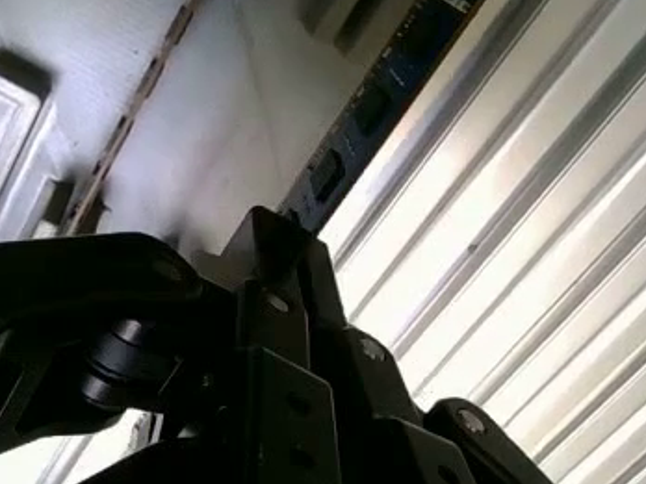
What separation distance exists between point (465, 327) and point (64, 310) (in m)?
0.187

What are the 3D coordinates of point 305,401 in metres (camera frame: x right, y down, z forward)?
(-0.002, 0.020, 0.090)

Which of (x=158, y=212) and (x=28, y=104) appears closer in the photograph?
(x=28, y=104)

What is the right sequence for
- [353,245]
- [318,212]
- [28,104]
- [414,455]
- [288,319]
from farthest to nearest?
[353,245] → [28,104] → [318,212] → [288,319] → [414,455]

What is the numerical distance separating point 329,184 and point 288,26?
6.7cm

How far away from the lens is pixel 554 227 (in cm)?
24.4

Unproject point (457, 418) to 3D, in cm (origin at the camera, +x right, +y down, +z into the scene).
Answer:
(2.1, 2.8, 11.5)

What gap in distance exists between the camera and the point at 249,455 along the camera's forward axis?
0.076m

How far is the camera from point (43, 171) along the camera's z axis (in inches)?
8.04

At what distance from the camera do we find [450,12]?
0.135 metres

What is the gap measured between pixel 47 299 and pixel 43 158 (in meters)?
0.125

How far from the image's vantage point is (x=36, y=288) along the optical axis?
0.091m

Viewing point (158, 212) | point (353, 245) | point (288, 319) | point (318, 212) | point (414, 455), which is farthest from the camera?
point (353, 245)

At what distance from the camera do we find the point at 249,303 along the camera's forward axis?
0.372 ft

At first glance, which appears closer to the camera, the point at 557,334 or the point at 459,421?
the point at 459,421

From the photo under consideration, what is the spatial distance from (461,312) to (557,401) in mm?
59

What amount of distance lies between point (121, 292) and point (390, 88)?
69 millimetres

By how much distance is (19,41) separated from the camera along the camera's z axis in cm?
18.9

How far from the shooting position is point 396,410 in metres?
0.107

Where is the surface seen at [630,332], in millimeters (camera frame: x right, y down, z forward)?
(107, 32, 268)

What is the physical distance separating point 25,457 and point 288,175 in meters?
0.150

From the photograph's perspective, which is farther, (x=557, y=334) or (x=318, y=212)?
(x=557, y=334)

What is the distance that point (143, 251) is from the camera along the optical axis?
0.110 metres
